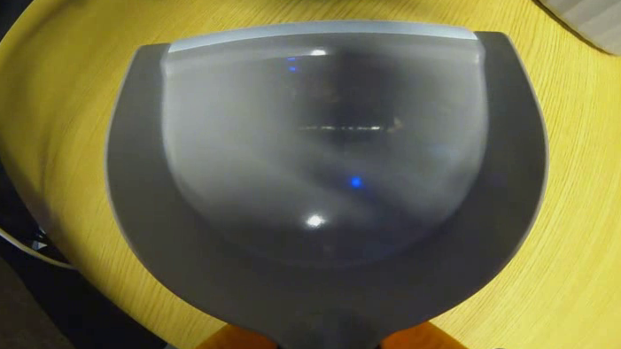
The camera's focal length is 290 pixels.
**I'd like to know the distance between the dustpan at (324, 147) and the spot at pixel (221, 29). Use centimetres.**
10.9 centimetres

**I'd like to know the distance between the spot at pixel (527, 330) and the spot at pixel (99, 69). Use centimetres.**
37.1 centimetres

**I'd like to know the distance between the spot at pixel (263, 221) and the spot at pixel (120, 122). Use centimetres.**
8.9 centimetres

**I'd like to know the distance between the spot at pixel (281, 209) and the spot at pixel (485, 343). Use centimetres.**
15.9 centimetres

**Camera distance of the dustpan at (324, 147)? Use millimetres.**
132 millimetres

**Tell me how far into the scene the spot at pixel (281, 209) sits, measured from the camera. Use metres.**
0.134 metres

